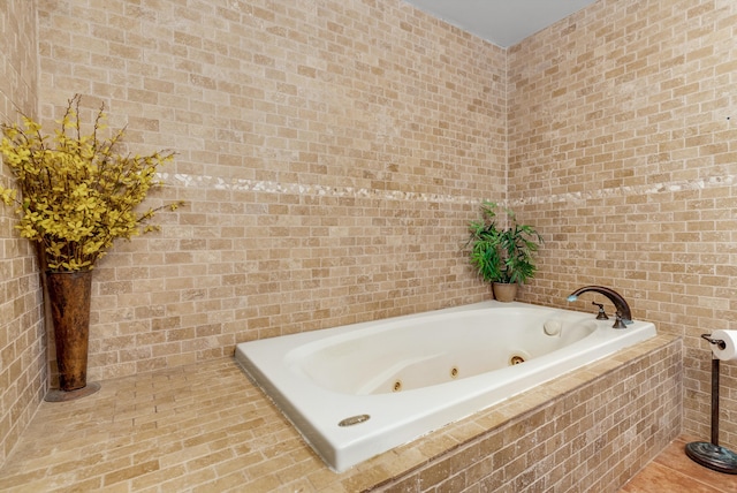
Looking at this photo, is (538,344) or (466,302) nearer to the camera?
(538,344)

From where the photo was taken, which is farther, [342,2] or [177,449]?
[342,2]

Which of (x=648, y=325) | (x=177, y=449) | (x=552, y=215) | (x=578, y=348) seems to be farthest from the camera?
(x=552, y=215)

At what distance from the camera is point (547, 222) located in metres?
3.14

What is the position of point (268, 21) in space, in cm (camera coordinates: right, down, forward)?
(-60, -136, 217)

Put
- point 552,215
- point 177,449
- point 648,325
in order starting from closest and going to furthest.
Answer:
point 177,449 < point 648,325 < point 552,215

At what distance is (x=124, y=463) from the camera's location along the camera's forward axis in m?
1.11

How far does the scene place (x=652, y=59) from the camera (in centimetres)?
248

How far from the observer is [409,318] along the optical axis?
2611mm

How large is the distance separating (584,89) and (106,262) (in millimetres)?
3457

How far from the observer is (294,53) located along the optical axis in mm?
2256

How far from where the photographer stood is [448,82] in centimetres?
303

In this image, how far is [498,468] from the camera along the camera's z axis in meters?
1.21

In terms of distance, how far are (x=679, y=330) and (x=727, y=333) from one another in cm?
46

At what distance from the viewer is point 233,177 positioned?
81.5 inches

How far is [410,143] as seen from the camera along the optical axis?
9.16 feet

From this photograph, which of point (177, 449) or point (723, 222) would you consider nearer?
point (177, 449)

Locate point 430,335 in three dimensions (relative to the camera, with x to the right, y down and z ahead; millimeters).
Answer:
(445, 644, 2590)

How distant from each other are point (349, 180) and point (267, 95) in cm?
73

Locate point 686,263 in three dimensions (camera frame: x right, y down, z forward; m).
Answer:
(2.07, 0.11, 2.33)

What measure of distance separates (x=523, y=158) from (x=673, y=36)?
4.10 ft

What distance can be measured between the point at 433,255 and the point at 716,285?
1786mm

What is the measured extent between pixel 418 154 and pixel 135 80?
1887 mm
